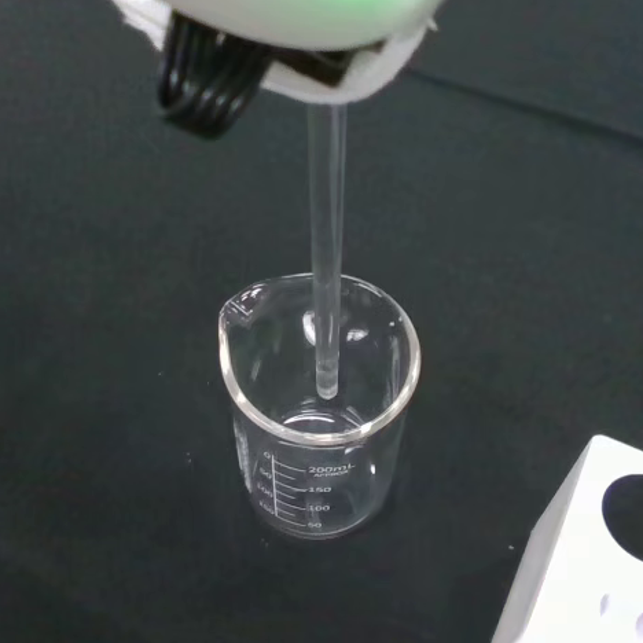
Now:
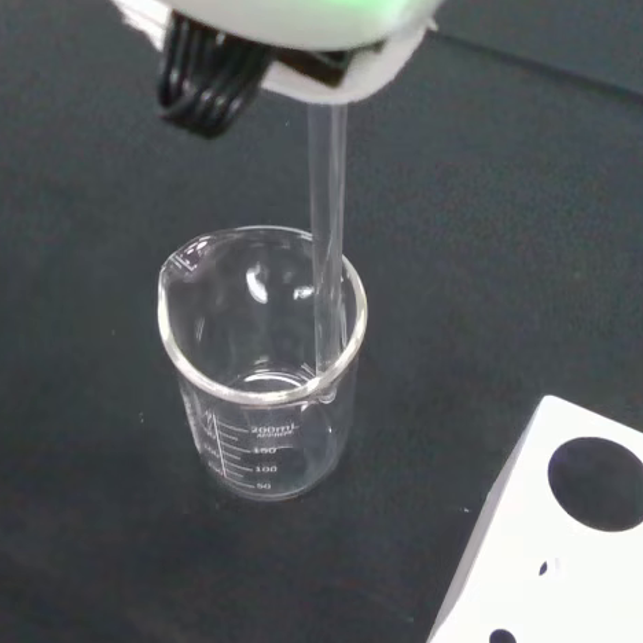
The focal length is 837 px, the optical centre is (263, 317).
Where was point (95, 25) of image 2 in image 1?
[131, 78]
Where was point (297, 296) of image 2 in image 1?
[350, 338]
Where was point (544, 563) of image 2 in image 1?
[604, 600]
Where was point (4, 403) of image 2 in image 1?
[56, 444]
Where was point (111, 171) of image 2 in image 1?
[152, 218]
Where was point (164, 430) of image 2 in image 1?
[212, 470]
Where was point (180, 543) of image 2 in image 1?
[232, 582]
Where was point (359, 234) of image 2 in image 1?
[393, 278]
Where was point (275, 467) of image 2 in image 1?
[328, 506]
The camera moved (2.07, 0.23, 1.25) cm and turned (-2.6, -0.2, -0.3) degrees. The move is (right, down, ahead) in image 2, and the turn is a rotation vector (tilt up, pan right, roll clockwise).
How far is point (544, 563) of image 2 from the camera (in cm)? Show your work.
In image 1: (604, 600)
Lens distortion: small
Without the rotation = (604, 600) rotated by (2.6, 0.2, 0.3) degrees = (601, 560)
Parallax in x = 601 - 544 = 57 px
Pixels from centre = 601 - 263 = 338 px
Depth = (focal length * move right - pixels from centre * move ahead) / parallax = (837 * 2.07 - 338 * 1.25) / 57 = (1732.59 - 422.5) / 57 = 1310.09 / 57 = 23.0 cm
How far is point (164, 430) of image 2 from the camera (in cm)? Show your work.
In image 1: (212, 470)
Lens distortion: small
Without the rotation = (212, 470) rotated by (2.6, 0.2, 0.3) degrees = (215, 431)
Parallax in x = 215 - 164 = 51 px
Pixels from centre = 215 - 263 = -48 px
Depth = (focal length * move right - pixels from centre * move ahead) / parallax = (837 * 2.07 - (-48) * 1.25) / 51 = (1732.59 - (-60)) / 51 = 1792.59 / 51 = 35.1 cm
